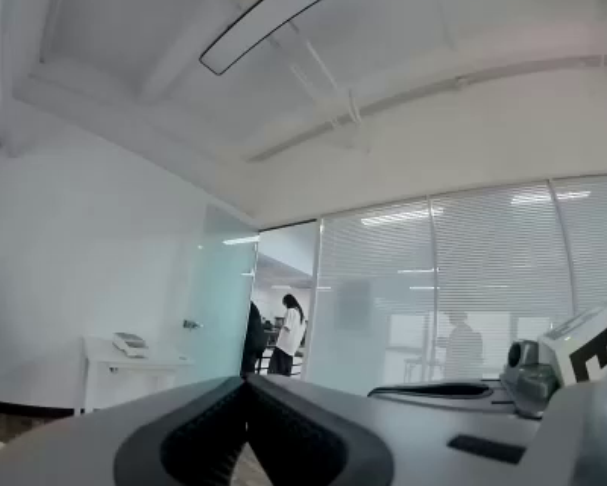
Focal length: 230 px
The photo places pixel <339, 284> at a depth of 2.3 metres.
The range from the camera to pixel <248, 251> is 2.9 metres.
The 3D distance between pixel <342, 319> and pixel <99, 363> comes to 2.0 metres.
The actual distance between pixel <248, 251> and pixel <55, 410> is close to 2.7 metres.
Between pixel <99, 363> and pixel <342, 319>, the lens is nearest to pixel <99, 363>.
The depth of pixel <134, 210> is 1.7 metres.
